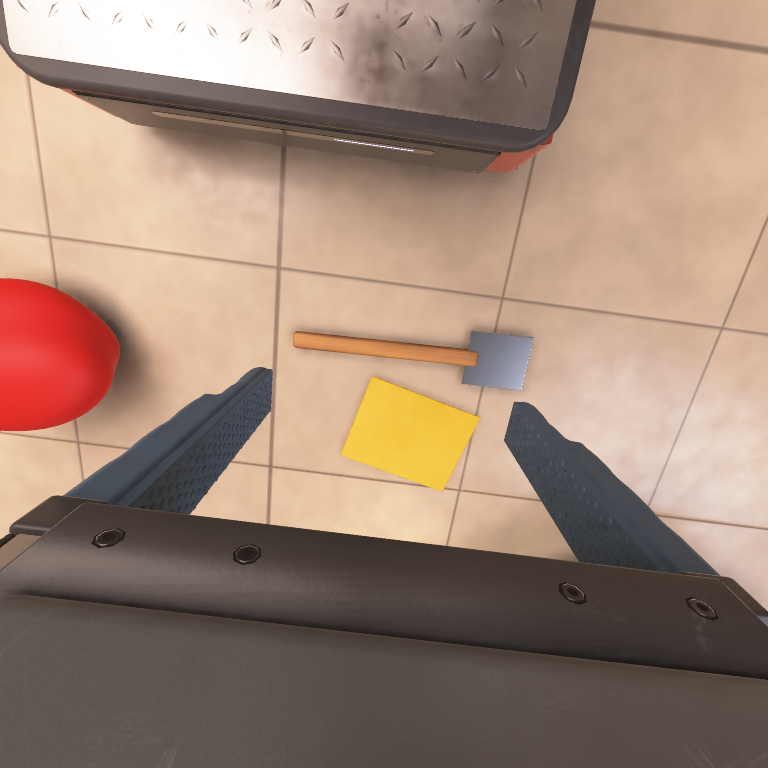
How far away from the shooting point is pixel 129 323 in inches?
24.48

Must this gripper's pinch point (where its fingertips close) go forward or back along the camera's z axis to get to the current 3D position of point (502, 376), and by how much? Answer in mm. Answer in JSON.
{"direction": "forward", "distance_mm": 416}

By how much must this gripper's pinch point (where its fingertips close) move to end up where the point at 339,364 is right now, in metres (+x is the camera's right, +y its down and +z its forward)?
(-0.078, -0.044, 0.428)

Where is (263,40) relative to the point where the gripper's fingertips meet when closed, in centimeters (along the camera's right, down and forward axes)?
(-11.2, -32.0, 13.6)

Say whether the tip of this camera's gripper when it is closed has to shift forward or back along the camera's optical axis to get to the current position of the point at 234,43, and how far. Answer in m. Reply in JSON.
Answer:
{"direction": "forward", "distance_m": 0.137}

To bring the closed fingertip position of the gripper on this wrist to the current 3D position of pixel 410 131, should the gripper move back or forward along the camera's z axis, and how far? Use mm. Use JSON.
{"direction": "forward", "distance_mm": 157}

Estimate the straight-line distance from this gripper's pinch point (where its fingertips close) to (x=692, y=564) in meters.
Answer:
0.138

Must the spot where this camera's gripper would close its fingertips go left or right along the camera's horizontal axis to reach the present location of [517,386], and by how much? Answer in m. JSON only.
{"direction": "right", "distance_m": 0.215}

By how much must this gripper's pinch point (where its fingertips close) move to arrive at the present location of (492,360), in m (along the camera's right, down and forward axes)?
(0.170, -0.050, 0.408)

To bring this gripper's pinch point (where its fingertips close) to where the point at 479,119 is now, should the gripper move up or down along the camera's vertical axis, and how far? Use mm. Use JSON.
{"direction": "up", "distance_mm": 259}

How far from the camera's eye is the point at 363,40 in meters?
0.342

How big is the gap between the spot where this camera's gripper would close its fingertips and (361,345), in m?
0.411

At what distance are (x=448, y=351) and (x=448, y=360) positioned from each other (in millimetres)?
15

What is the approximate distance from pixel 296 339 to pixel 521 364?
0.363 meters

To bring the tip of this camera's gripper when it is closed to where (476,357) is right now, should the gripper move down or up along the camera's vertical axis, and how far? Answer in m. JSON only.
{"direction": "up", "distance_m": 0.054}

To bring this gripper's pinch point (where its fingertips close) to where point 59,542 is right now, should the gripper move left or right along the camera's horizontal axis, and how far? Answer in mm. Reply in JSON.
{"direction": "left", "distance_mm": 59}

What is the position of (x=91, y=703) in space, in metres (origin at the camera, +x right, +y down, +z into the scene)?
(-0.033, 0.036, 0.043)

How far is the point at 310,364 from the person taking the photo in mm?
637

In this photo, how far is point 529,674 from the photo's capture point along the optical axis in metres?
0.053
